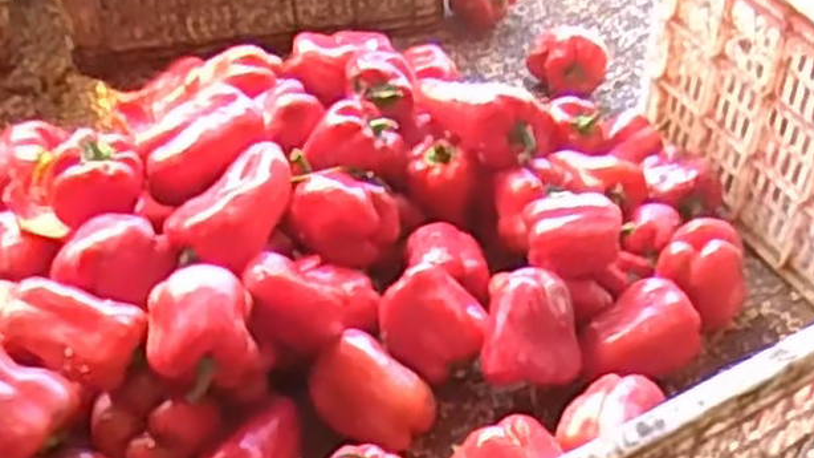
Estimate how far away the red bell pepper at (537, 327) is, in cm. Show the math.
Opposite edges: (533, 267), (533, 385)
Actual size ≈ 10.1 cm
Apparent size = 385 - 267 = 118 px
Focal length ≈ 980 px
Depth = focal length × actual size / apparent size = 980 × 10.1 / 118 = 83.9 cm
